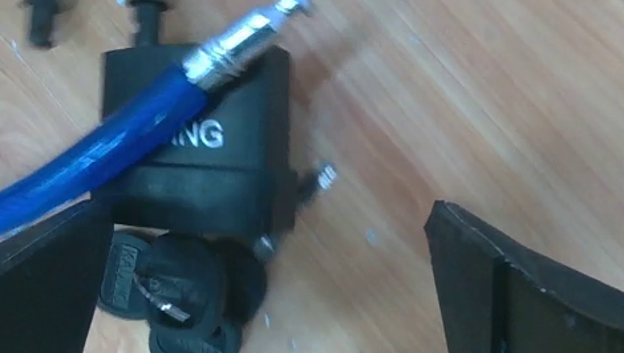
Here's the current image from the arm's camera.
Q1. I'm wondering how far the surface at x=69, y=8 is from the surface at x=619, y=345. Roughly is fine.
A1. roughly 169 mm

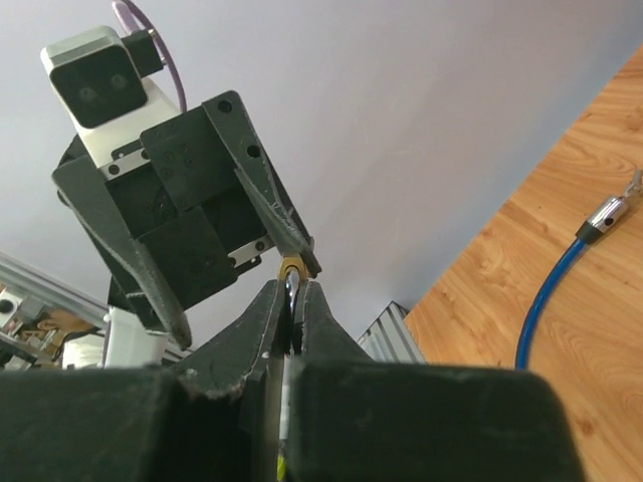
Q2. I'm wondering how far the surface at x=587, y=232 is from the surface at x=551, y=418. Roughly is fine.
A2. roughly 573 mm

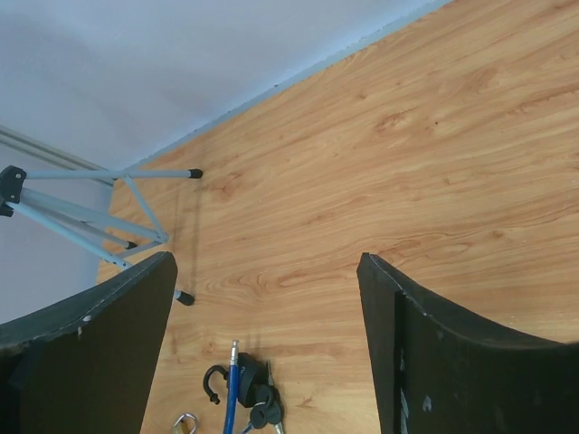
Q3. I'm wondering how far the surface at x=431, y=190 is from the surface at x=503, y=314. Roughly is fine.
A3. roughly 155 mm

